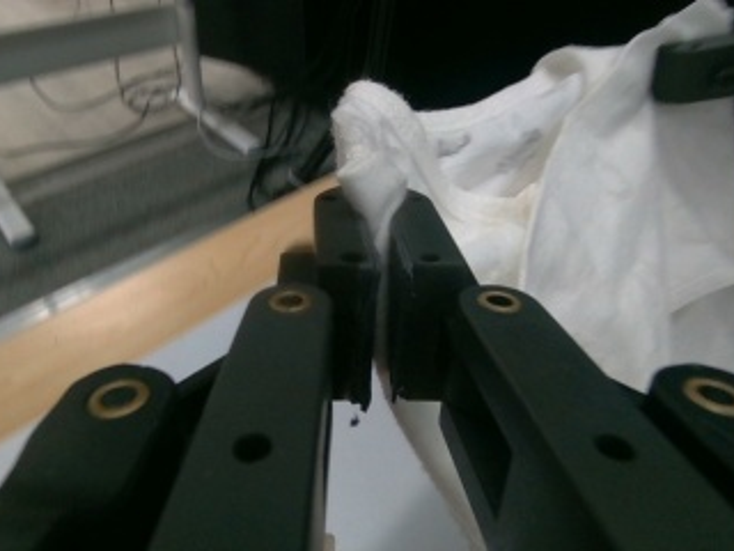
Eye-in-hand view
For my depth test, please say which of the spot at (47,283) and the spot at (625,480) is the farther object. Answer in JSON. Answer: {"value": "spot at (47,283)"}
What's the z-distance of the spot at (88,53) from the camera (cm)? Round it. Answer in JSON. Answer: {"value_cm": 142}
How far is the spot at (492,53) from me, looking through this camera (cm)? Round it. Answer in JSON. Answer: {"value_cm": 118}
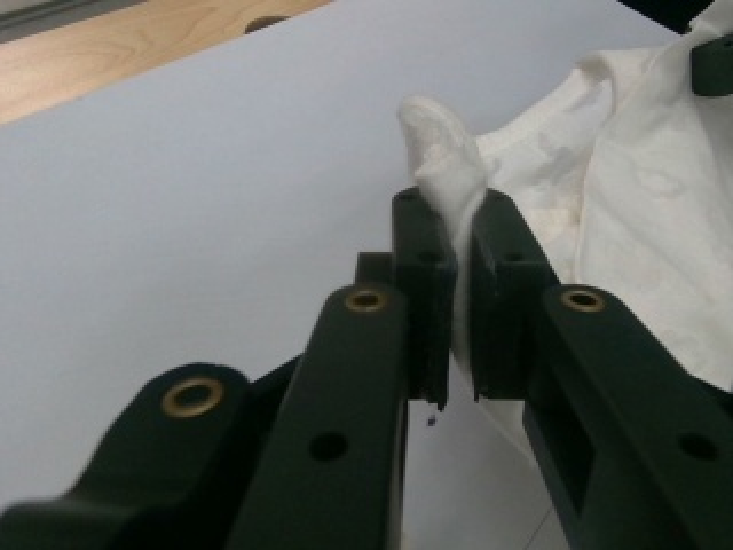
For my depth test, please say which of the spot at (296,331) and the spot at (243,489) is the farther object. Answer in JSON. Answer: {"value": "spot at (296,331)"}
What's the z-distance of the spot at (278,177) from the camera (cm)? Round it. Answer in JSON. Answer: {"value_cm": 25}
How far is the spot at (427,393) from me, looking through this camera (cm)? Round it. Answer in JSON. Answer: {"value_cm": 9}
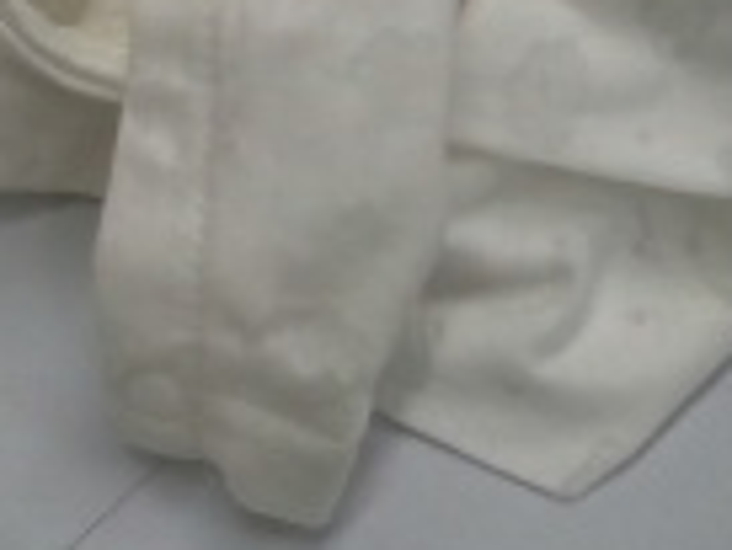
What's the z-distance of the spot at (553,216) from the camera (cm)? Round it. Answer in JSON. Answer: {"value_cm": 21}
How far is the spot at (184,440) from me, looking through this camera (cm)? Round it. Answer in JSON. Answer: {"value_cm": 19}
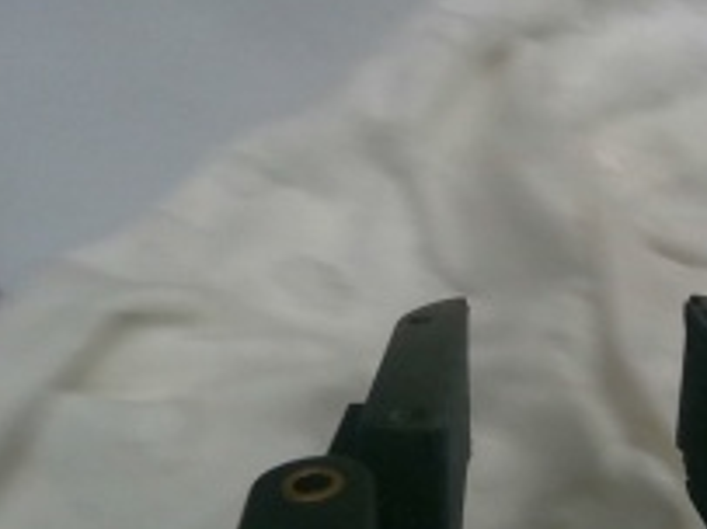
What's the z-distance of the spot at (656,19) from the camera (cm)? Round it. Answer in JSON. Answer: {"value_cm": 23}
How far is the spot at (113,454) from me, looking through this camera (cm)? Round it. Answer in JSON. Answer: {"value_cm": 18}
